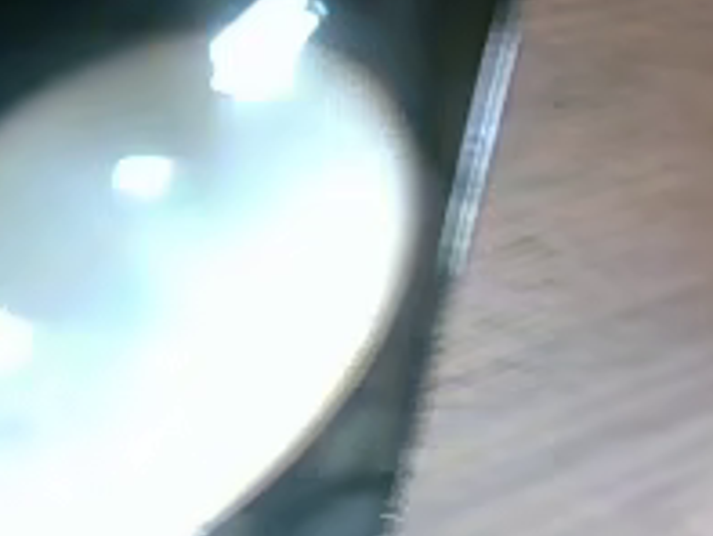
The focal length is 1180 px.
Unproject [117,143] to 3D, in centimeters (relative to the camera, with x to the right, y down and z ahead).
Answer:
(-1.7, -0.9, 8.1)

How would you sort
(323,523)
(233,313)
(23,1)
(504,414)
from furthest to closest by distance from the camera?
(504,414) > (323,523) > (233,313) > (23,1)

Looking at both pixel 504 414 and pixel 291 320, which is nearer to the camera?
pixel 291 320

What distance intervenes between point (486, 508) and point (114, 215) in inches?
4.17

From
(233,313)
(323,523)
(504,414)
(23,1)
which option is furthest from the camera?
(504,414)

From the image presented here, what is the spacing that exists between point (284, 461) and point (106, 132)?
50 millimetres

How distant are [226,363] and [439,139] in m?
0.03

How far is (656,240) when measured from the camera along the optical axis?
6.51 inches

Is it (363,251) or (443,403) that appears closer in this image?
(363,251)

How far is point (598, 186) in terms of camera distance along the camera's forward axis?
14.8 centimetres

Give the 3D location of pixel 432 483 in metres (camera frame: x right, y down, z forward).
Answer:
(0.009, 0.028, 0.162)

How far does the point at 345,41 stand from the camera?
0.300ft

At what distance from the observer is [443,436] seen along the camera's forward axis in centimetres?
15.7

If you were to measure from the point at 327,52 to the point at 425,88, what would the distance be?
13 mm

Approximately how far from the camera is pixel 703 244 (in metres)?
0.17

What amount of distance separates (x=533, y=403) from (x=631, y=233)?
0.088 feet

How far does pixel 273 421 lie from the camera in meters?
0.11

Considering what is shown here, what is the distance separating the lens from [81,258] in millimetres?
85

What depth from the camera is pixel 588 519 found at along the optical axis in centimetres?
20.4

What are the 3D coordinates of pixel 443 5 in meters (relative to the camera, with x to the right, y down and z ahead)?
(0.006, -0.021, 0.096)

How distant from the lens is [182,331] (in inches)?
3.84

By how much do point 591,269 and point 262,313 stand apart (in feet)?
0.22

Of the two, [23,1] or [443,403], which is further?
[443,403]
